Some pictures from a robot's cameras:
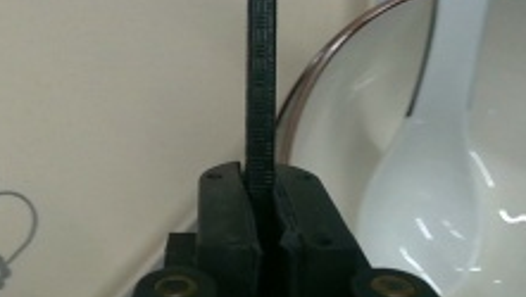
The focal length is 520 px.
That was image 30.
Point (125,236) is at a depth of 7 inches.
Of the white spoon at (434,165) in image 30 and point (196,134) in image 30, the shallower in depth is the white spoon at (434,165) in image 30.
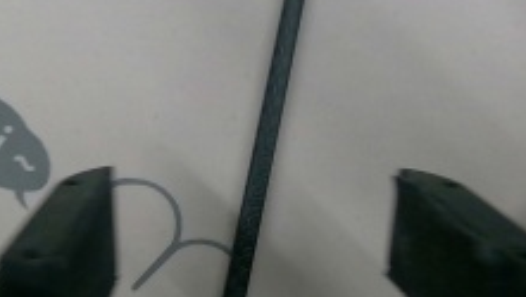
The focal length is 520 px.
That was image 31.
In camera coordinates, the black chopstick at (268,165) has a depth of 5 inches.
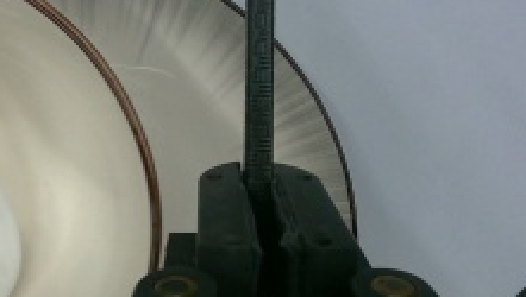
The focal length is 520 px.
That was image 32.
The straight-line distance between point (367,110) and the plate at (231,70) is 2 inches.
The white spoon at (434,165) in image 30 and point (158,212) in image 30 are 4 inches apart.
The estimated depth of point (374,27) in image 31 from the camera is 5 inches.
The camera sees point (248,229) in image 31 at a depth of 5 inches.
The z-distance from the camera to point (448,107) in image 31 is 5 inches.
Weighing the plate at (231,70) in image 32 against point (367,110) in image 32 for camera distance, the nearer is the plate at (231,70) in image 32.
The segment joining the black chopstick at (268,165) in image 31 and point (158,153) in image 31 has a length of 1 inch.
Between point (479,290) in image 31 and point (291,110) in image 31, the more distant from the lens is point (291,110) in image 31.
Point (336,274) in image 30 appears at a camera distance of 3 inches.
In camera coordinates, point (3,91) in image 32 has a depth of 6 inches.
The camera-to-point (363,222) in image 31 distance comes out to 5 inches.
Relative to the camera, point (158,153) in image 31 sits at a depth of 5 inches.
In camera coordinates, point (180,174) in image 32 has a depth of 7 inches.
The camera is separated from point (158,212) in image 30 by 8 inches.
